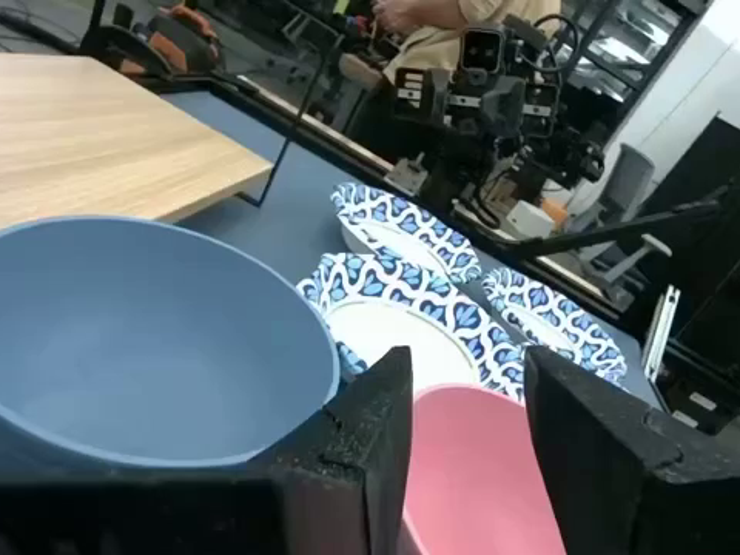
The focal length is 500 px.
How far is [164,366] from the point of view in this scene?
0.957 ft

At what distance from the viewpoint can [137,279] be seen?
0.270 m

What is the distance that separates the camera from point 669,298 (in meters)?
0.674

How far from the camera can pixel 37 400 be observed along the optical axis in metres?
0.241

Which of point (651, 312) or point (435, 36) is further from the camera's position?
point (435, 36)

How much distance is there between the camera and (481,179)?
71.2cm

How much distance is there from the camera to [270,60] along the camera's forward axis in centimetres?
402.7

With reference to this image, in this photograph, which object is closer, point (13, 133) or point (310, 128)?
point (13, 133)

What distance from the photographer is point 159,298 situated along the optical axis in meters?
0.279

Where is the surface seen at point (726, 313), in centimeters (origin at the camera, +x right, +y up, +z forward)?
(54.1, -5.5, 69.8)

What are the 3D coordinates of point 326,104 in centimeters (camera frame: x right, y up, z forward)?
(-22.2, 91.1, 266.7)

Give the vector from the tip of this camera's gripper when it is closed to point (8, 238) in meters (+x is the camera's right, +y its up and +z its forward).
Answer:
(-0.165, 0.036, 0.106)

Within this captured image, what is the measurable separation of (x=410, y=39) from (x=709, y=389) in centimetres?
128.2

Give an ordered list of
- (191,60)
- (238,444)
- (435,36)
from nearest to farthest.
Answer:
(238,444) < (435,36) < (191,60)

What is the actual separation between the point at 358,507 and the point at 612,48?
4.831m

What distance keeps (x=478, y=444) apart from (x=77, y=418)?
20.7 cm

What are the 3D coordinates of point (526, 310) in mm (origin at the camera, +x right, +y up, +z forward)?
(189, -40, 584)

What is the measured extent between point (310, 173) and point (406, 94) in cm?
16.2

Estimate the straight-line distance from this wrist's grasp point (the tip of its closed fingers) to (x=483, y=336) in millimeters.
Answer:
321

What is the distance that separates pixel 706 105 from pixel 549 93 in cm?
411.5

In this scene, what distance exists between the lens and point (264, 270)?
0.288 meters

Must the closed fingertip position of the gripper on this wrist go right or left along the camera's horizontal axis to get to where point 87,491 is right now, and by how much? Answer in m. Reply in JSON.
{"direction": "left", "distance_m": 0.041}

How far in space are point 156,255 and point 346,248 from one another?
269 millimetres

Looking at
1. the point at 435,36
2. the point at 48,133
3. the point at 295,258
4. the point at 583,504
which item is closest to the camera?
the point at 583,504

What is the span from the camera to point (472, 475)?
0.958 ft

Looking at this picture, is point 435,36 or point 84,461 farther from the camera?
point 435,36

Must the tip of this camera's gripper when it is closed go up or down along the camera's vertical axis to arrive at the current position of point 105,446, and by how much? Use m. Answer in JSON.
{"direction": "down", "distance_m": 0.057}
